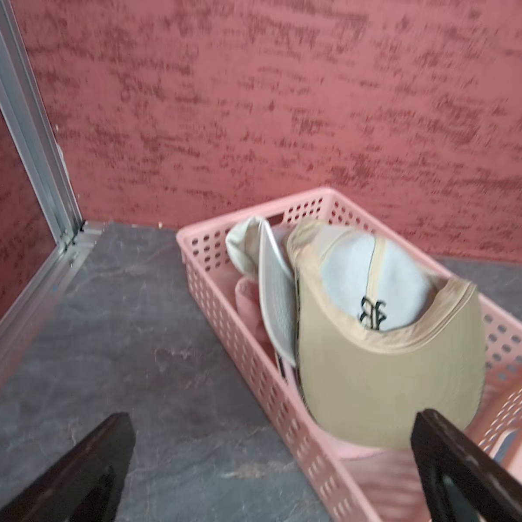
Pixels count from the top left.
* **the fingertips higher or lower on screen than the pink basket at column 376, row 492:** higher
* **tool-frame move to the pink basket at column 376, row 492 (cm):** right 8.8, down 19.1, forward 7.6
